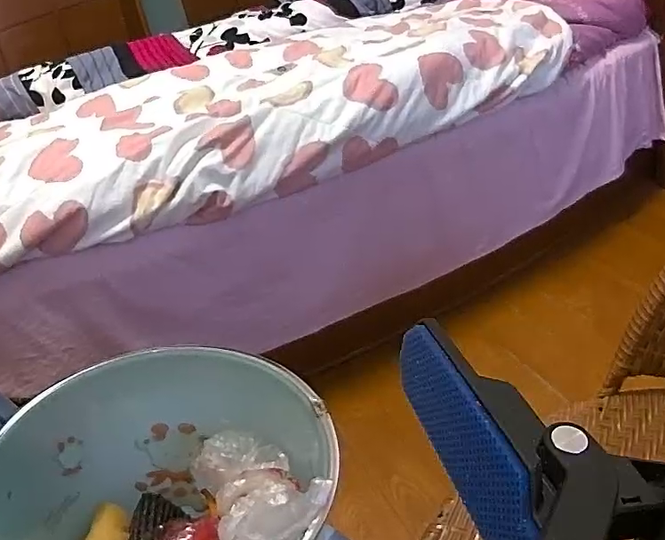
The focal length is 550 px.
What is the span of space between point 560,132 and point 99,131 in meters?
0.999

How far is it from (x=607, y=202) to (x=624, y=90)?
366mm

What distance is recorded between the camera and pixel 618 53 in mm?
1212

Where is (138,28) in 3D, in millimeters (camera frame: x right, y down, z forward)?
(-1097, -1407, 2835)

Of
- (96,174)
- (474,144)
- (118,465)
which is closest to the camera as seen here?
(118,465)

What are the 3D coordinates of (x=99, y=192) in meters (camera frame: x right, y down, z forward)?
(-0.357, -0.116, 0.784)

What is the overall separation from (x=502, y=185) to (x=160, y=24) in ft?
9.161

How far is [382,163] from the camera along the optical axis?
968 mm

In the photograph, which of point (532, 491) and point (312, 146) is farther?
point (312, 146)

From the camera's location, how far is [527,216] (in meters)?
1.227

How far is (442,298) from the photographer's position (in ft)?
4.082

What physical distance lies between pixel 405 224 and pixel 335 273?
0.546ft

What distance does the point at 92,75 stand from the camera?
151.2 cm

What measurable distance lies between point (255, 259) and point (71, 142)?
0.380 m

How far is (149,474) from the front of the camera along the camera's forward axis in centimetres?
40.9

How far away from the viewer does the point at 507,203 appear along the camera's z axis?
1.174 metres

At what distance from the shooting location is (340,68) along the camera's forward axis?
101.1 centimetres

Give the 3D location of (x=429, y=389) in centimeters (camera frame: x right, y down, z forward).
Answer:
(2.2, 2.7, 12.0)

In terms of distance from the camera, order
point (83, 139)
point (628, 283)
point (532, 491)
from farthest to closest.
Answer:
point (628, 283), point (83, 139), point (532, 491)

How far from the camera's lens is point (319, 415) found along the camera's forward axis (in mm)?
302

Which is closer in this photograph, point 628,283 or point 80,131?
point 80,131

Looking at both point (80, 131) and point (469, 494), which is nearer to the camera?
point (469, 494)

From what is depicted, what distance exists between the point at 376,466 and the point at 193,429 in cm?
63.9
